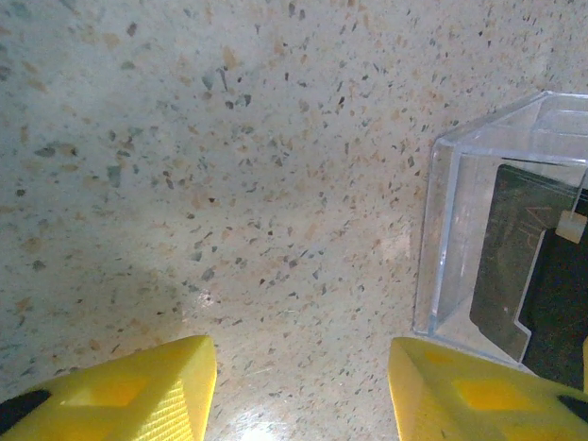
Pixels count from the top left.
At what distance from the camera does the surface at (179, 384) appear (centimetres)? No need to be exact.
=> 7 cm or so.
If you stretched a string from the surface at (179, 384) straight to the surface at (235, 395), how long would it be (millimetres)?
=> About 60 mm.
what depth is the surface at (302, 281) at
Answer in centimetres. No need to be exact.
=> Maybe 12 cm.
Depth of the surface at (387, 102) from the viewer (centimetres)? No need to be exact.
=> It's about 12 cm away.
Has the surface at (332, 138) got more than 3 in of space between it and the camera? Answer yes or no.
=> Yes.
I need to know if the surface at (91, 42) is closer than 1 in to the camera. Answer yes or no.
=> No.
